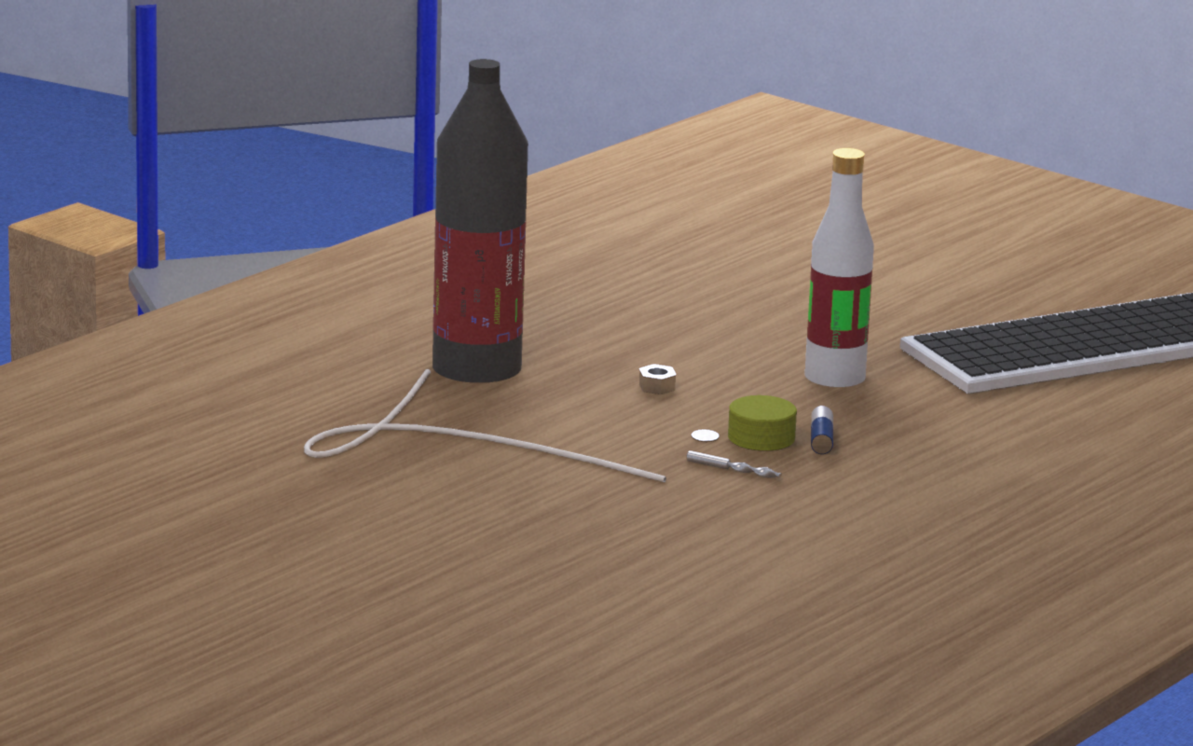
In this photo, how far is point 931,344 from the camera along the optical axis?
12.888 feet

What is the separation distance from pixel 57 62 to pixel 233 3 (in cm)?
236.0

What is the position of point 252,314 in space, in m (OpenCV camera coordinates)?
(-0.348, -0.059, 3.987)

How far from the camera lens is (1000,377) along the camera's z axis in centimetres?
386.4

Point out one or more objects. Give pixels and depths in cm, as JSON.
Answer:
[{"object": "battery", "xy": [822, 430], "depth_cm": 370.1}, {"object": "keyboard", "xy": [1059, 344], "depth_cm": 394.2}]

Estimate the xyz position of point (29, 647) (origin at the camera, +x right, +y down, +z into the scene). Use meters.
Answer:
(-0.469, 0.227, 3.260)

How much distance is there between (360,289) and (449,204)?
311mm

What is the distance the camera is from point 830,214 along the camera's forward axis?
3814mm

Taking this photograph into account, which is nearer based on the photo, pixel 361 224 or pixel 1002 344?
pixel 1002 344

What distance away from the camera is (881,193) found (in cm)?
440.3

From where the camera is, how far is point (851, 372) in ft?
12.657

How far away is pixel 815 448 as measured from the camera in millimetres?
3698

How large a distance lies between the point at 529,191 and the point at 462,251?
58.7 cm

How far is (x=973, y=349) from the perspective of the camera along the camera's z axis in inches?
154.41

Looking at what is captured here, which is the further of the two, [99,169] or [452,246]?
[99,169]

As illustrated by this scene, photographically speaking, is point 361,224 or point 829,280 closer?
point 829,280

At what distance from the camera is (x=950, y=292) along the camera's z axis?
4117mm

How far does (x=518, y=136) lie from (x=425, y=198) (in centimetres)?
155.6
